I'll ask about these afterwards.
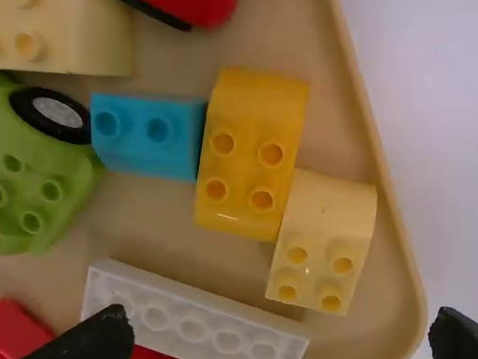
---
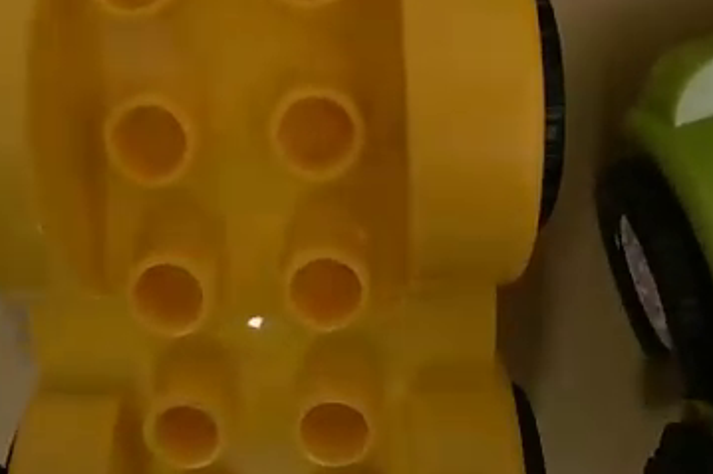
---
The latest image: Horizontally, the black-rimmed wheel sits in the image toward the right.
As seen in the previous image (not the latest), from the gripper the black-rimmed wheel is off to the left.
